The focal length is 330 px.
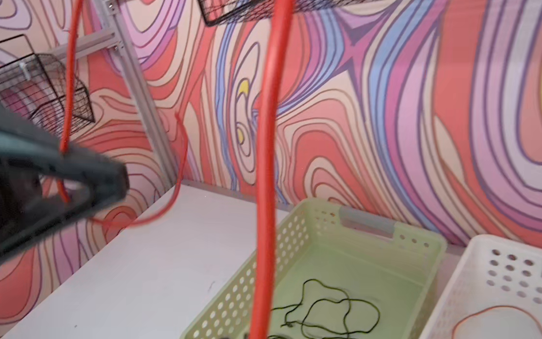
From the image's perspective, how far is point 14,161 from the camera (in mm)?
124

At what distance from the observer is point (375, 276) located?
506mm

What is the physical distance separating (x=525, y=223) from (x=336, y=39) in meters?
0.350

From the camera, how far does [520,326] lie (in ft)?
1.364

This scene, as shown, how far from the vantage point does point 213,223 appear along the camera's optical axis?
0.690m

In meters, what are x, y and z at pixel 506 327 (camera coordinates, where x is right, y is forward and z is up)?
(0.269, 0.418, -0.171)

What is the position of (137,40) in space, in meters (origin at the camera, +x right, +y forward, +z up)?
(-0.310, 0.717, 0.277)

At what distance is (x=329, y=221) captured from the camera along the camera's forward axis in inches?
21.36

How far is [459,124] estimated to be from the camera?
0.471 m

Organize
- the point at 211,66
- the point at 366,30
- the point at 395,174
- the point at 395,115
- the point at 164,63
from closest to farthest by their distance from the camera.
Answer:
1. the point at 366,30
2. the point at 395,115
3. the point at 395,174
4. the point at 211,66
5. the point at 164,63

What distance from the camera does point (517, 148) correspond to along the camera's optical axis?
17.71 inches

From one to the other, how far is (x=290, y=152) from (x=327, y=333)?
12.42 inches

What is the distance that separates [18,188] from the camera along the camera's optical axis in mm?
150

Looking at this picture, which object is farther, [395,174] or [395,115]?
[395,174]

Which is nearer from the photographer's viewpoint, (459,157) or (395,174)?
(459,157)

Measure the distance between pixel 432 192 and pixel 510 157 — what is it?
109 mm

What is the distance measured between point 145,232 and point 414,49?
60.8 centimetres

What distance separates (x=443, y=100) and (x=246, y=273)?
1.134ft

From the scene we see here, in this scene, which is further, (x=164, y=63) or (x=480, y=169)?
(x=164, y=63)

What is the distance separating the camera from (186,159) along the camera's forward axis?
2.784 ft

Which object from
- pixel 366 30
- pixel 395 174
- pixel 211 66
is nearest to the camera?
pixel 366 30

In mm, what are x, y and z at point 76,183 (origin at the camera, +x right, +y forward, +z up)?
(-87, 135, -6)

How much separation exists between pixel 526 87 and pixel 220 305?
0.442m
